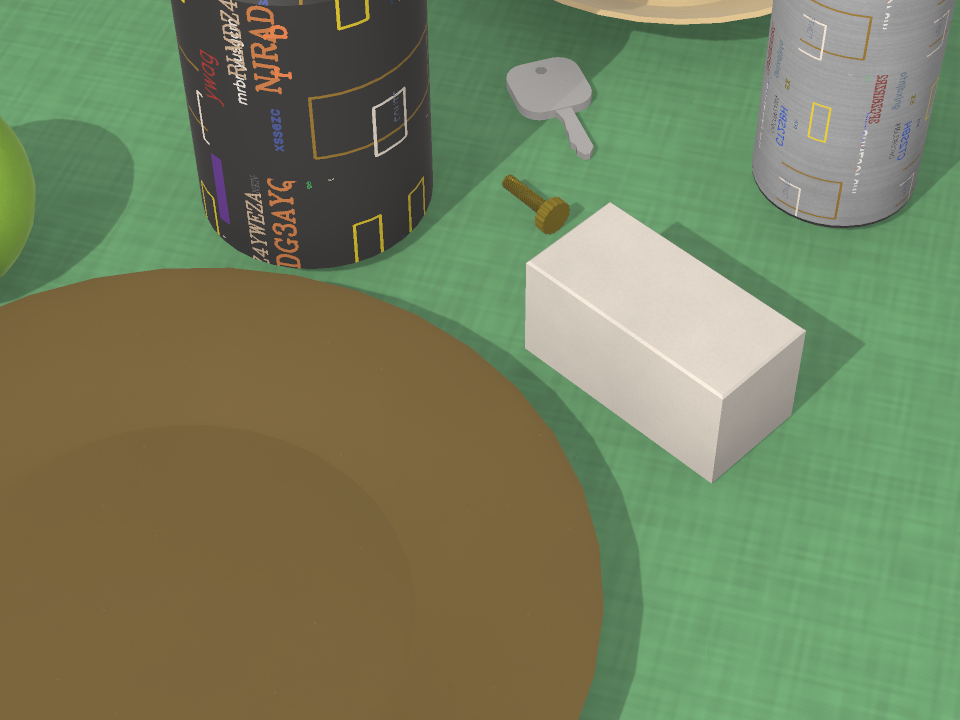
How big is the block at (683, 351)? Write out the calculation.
Actual size ≈ 8.5 cm
Endpoints: (543, 250), (780, 422)
Apparent size = √((780 - 543)² + (422 - 250)²) = 293 px
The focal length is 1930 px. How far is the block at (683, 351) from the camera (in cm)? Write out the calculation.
Depth = focal length × actual size / apparent size = 1930 × 8.5 / 293 = 56.0 cm
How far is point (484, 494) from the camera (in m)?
0.532
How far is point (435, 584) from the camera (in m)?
0.520
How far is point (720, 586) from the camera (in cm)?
52.6
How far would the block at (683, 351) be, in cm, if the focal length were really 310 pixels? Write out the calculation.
Depth = focal length × actual size / apparent size = 310 × 8.5 / 293 = 9.0 cm
